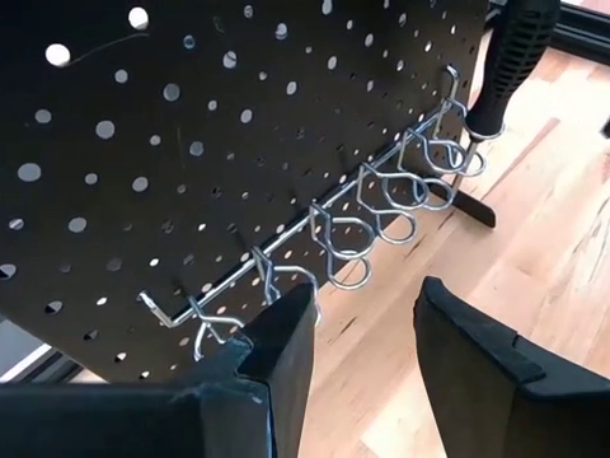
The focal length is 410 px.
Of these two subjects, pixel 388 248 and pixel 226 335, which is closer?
pixel 226 335

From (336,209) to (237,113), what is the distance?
0.346 feet

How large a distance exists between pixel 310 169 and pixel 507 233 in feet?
0.687

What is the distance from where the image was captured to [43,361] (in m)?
0.317

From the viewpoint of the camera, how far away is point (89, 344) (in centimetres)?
18.6

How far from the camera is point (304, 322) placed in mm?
83

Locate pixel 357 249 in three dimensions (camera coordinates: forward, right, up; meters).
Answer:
(0.308, 0.040, -0.016)

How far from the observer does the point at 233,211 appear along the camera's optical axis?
20.3cm

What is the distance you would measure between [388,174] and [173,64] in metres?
0.169

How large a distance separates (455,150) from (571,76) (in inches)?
10.91

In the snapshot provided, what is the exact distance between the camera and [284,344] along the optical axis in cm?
7.1

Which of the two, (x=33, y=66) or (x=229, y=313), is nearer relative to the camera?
(x=33, y=66)

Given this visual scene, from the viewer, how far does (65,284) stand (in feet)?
0.533

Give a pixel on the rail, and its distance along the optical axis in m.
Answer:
[352,229], 0.287 m

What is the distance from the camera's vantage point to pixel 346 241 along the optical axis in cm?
29.0

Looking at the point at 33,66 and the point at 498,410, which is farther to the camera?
the point at 33,66

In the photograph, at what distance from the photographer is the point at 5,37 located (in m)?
0.112

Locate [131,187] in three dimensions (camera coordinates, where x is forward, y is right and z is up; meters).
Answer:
(0.160, -0.066, 0.016)
